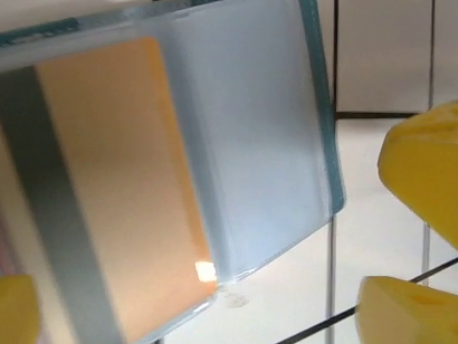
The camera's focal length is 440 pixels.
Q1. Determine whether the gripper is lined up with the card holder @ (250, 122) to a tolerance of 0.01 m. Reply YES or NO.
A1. NO

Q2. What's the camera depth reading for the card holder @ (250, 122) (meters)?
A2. 0.157

